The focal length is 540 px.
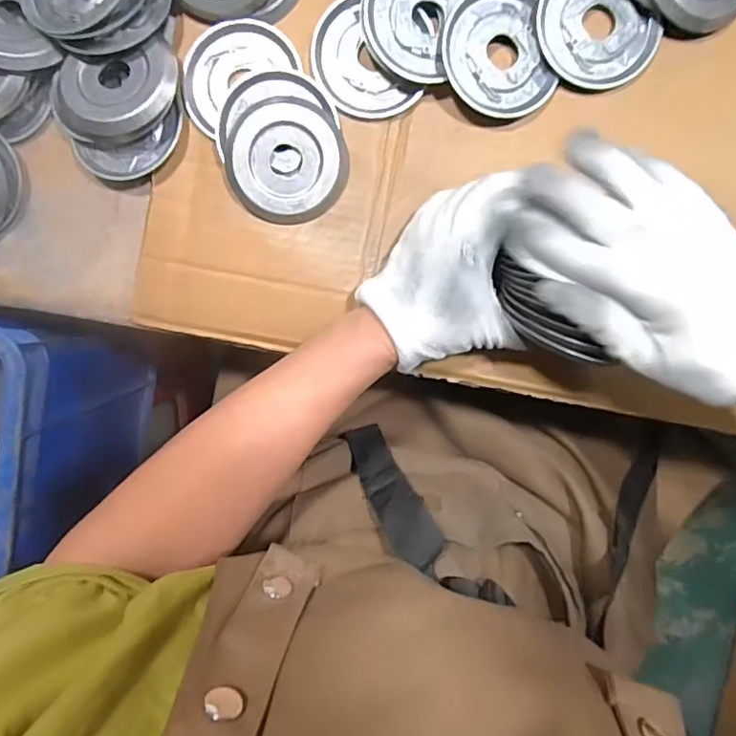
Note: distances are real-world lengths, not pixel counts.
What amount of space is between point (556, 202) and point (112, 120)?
0.953 feet

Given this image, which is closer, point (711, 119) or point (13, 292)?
point (711, 119)

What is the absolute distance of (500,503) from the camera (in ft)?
1.414

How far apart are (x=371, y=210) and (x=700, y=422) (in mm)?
276

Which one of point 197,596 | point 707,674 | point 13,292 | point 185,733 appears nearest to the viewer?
point 185,733

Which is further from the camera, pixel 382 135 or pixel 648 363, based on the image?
pixel 382 135

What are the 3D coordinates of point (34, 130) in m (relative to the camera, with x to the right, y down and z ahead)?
(-0.253, -0.181, 0.386)

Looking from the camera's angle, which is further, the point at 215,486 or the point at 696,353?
the point at 215,486

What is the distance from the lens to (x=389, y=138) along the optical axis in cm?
38.0

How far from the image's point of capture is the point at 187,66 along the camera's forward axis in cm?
37.1

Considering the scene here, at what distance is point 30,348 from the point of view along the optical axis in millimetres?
399

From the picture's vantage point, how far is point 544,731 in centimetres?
22.3

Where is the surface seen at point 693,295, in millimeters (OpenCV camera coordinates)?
(169, -39, 283)

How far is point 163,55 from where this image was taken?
1.156 ft

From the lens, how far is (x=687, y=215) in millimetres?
291

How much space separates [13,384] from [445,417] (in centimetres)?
35.8

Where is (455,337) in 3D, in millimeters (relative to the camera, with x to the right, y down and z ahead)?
(56, -21, 347)

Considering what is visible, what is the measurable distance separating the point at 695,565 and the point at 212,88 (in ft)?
4.168

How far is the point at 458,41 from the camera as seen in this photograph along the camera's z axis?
346mm

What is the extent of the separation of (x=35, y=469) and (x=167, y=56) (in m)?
0.333

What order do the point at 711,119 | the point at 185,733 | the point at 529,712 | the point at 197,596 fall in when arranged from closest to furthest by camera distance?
the point at 185,733 < the point at 529,712 < the point at 197,596 < the point at 711,119

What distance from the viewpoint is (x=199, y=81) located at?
1.219ft

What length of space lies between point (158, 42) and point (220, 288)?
0.177 metres
